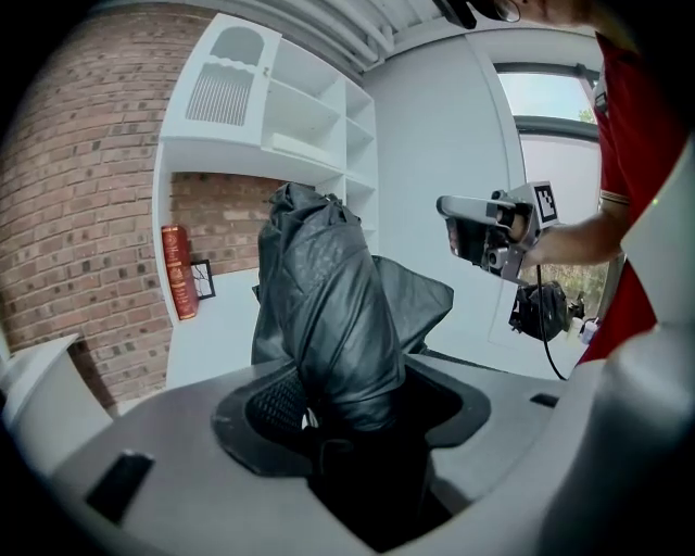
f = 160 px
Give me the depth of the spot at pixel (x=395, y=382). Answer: About 8.5 cm
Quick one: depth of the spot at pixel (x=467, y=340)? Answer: About 95.8 cm
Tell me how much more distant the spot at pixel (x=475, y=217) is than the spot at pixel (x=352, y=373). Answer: About 9.3 cm
